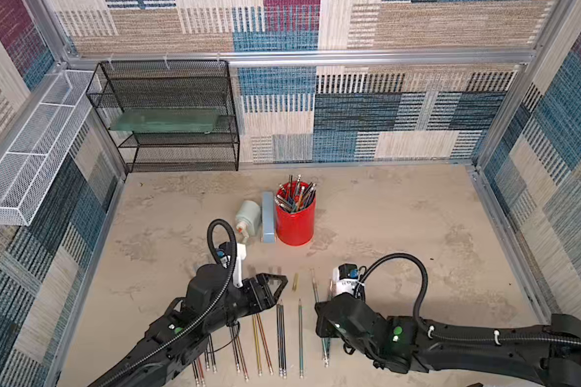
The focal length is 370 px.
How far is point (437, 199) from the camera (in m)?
1.14
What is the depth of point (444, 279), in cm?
97.4
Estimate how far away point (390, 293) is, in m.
0.95
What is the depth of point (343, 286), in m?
0.76
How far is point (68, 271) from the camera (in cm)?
96.2
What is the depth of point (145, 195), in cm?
116.2
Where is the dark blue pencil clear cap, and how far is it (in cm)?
(279, 317), 90.6 cm
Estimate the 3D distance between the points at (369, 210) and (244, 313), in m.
0.56
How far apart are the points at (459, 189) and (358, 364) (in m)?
0.65
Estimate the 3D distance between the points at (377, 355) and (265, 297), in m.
0.22
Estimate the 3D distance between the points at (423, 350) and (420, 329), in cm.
3.7
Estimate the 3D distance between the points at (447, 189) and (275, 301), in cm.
73.8
